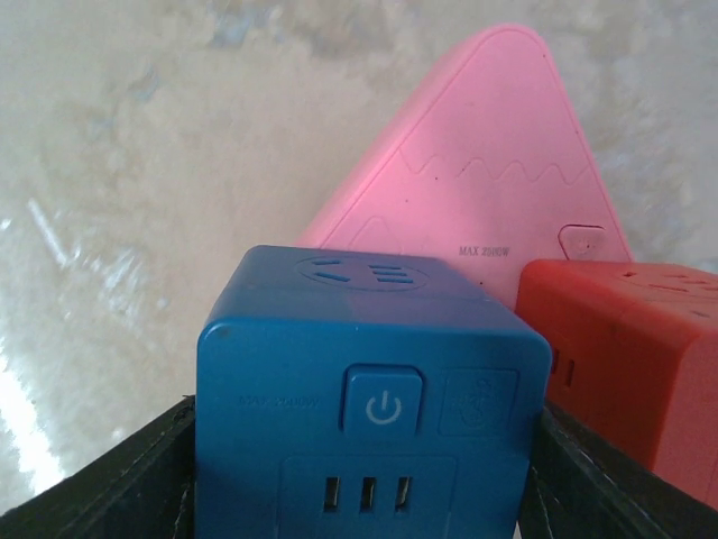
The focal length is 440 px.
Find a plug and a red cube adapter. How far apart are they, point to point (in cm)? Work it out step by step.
Plug: pixel (370, 390), depth ~ 7.1 cm
Red cube adapter: pixel (629, 328), depth ~ 9.1 cm
Difference in the image plane ~ 5.5 cm
Depth difference = 9.1 - 7.1 = 2.0 cm
Total distance = sqrt(difference in the image plane**2 + depth difference**2) = sqrt(5.5**2 + 2.0**2) = 5.9 cm
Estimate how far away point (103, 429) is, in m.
0.155
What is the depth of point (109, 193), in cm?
16.3
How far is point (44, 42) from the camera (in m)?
0.162
